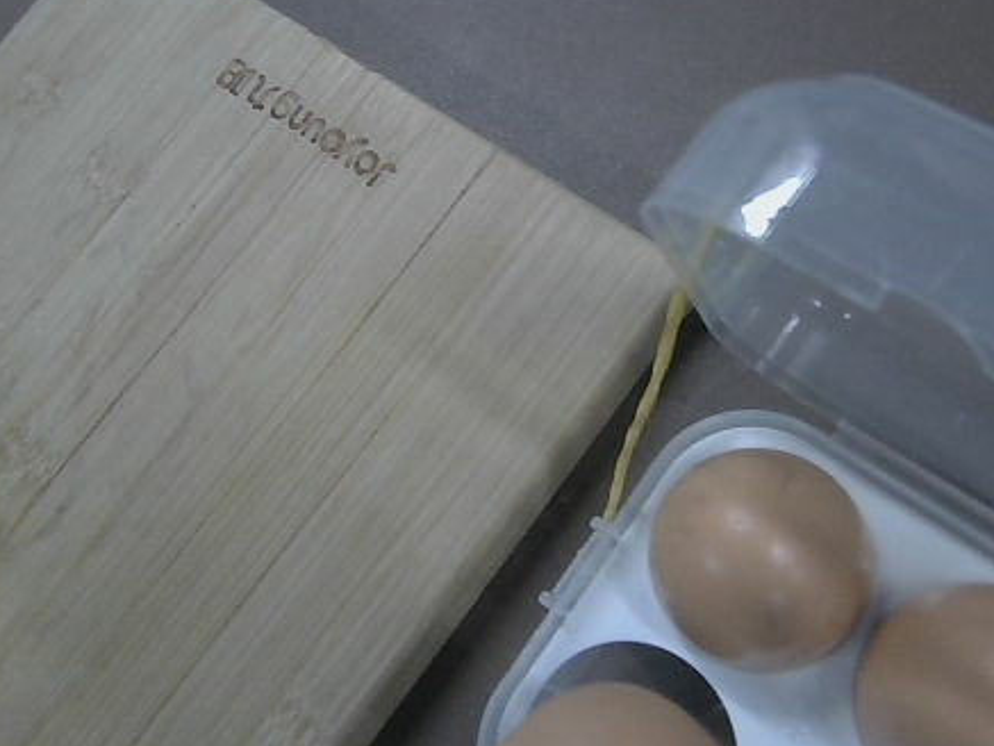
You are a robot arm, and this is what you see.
I need the width of the egg located at (758, 535). (Unit: mm) Just the number.
Answer: 42
Estimate depth: the egg located at (758, 535). (Unit: mm) Just the number.
Answer: 192
